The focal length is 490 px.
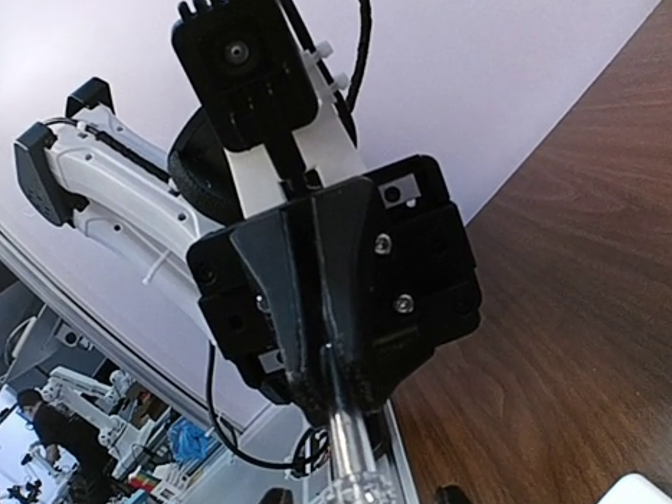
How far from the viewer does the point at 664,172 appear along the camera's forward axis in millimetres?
334

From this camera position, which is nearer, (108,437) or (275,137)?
(275,137)

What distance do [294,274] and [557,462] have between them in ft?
0.721

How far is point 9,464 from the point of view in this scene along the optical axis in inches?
115.37

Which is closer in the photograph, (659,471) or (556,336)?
(659,471)

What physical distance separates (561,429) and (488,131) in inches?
18.05

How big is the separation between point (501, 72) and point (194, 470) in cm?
81.9

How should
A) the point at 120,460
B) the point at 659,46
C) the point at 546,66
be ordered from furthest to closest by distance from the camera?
the point at 120,460
the point at 546,66
the point at 659,46

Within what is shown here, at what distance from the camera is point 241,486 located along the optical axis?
58.8 centimetres

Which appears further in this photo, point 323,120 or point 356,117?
point 356,117

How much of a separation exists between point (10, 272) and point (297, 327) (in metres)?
0.866

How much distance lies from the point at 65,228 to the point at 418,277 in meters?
0.646

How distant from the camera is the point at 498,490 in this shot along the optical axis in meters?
0.272

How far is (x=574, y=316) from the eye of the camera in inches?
12.83

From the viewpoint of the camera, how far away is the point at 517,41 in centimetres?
59.9

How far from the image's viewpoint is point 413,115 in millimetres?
621

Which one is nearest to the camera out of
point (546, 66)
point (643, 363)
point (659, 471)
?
point (659, 471)

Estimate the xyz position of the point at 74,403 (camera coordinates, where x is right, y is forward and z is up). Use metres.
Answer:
(-0.740, 1.199, -0.426)

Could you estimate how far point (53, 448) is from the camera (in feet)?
9.914

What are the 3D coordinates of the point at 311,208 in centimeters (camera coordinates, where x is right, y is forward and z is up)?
(-0.8, 15.7, 1.4)

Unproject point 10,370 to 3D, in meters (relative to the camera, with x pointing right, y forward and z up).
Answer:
(-0.550, 0.684, -0.200)

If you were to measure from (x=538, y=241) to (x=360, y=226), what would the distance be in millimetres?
354

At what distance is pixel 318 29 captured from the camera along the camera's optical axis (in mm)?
589
